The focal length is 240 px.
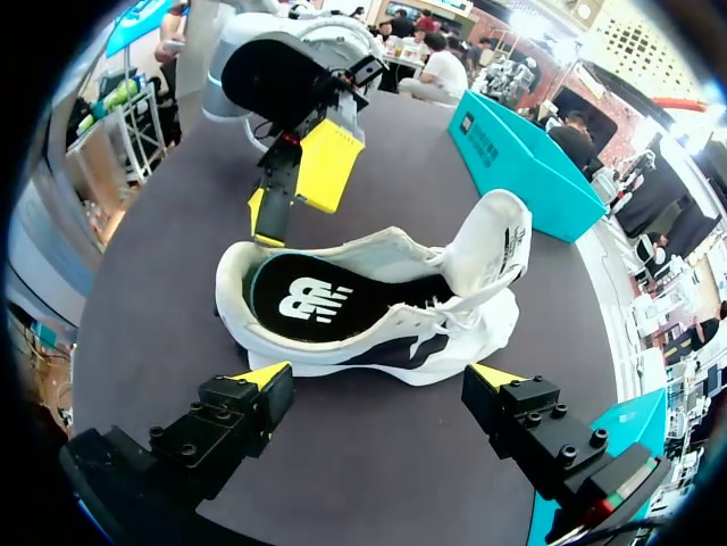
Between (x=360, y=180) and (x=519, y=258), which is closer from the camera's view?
(x=519, y=258)

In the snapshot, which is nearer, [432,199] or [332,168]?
[332,168]

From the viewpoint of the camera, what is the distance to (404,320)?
5.42 inches

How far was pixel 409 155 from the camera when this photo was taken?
42.6 centimetres

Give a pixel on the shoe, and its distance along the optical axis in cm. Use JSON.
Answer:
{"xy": [375, 330], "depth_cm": 13.5}

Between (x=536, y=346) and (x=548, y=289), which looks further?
(x=548, y=289)

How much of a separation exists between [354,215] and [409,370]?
0.679 ft

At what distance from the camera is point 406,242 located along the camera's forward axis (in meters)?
0.159

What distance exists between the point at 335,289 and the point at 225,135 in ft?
1.457

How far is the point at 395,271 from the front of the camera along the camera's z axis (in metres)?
0.179

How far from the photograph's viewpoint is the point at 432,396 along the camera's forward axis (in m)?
0.220

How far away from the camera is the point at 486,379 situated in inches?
3.38

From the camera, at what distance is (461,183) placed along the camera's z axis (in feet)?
1.383

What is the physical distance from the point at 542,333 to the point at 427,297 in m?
0.249

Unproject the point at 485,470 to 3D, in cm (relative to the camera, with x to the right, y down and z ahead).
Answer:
(11.8, 21.3, 18.5)

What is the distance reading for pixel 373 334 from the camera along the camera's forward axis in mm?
137

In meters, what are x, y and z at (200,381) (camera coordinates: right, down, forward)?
(-0.172, 0.098, 0.166)

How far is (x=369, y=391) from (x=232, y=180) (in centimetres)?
34.6
